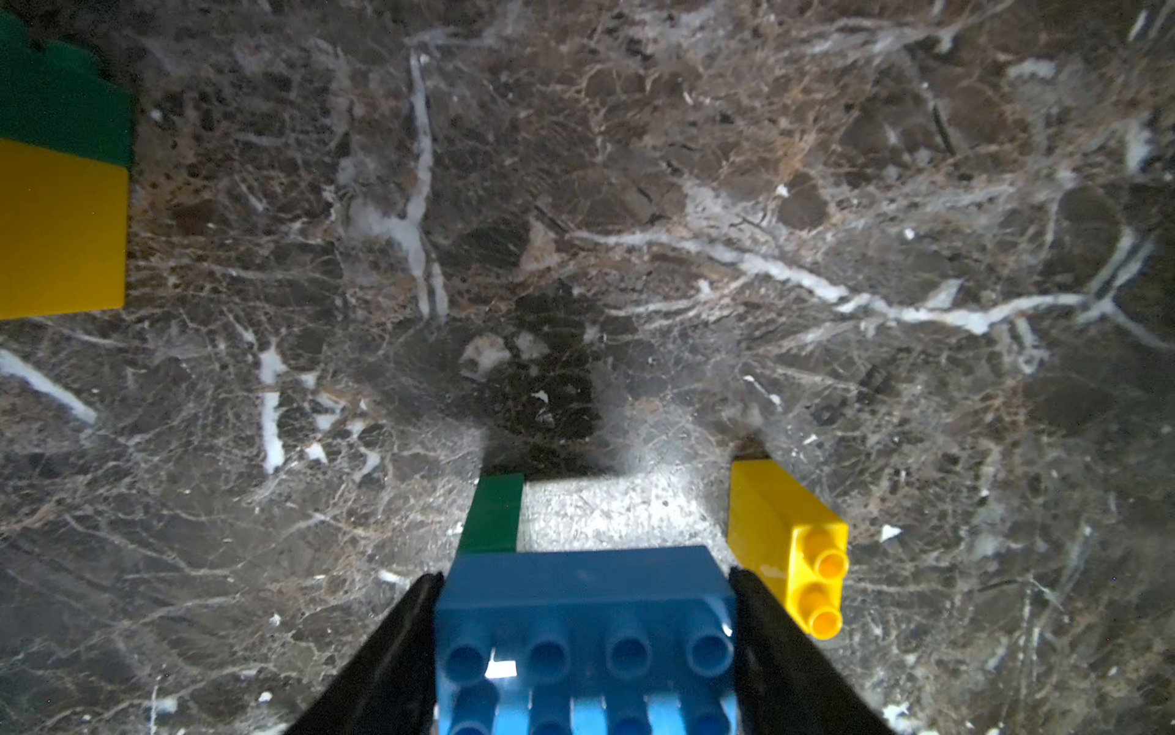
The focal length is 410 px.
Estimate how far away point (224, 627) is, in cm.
14.5
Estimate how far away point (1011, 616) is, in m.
0.167
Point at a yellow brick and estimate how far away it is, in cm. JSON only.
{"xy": [786, 539], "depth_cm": 11.2}
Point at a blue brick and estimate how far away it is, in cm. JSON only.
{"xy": [584, 630], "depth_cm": 7.8}
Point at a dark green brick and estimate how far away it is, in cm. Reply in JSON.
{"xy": [493, 512], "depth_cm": 12.2}
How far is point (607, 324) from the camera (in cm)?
13.5
